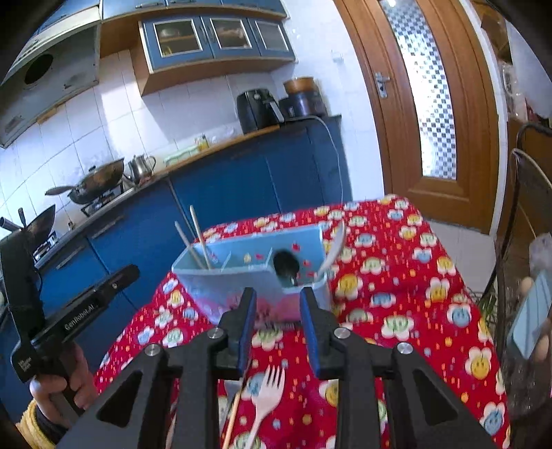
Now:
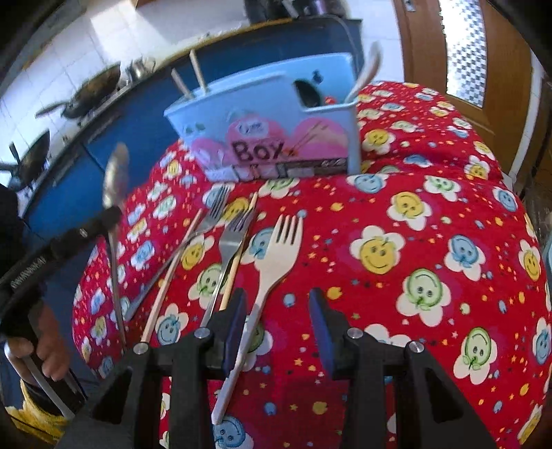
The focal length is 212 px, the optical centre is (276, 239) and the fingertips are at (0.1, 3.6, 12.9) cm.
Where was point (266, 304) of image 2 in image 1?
[261, 426]
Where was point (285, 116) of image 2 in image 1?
[270, 295]
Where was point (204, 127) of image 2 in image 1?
[207, 291]
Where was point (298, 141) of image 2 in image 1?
[281, 308]
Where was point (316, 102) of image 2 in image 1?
[296, 270]
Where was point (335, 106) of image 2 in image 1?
[309, 285]
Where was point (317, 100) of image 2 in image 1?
[296, 268]
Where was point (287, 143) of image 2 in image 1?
[272, 310]
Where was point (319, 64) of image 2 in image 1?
[298, 237]
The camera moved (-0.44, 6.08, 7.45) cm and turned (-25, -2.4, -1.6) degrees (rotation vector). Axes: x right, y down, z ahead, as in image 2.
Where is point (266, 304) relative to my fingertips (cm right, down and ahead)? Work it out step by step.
Same point in image 1: (261, 426)
Lens distortion: too large to triangulate
Depth ≈ 14.1 cm
Right of the camera ≈ -0.7 cm
Down from the camera ≈ 4.5 cm
From the fingertips = (right, down, depth) − fingertips = (-0.7, 4.5, 14.1) − (0.1, 3.6, 12.9) = (-0.8, 0.9, 1.2) cm
Is that point where the fingertips would close? maybe
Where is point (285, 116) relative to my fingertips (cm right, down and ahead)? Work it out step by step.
Same point in image 1: (270, 295)
Lens distortion: too large to triangulate
Depth ≈ 15.4 cm
Right of the camera ≈ 0.7 cm
Down from the camera ≈ -10.2 cm
From the fingertips = (right, down, depth) − fingertips = (0.7, -10.2, 15.4) − (0.1, 3.6, 12.9) = (0.6, -13.8, 2.5) cm
Is that point where the fingertips would close? no
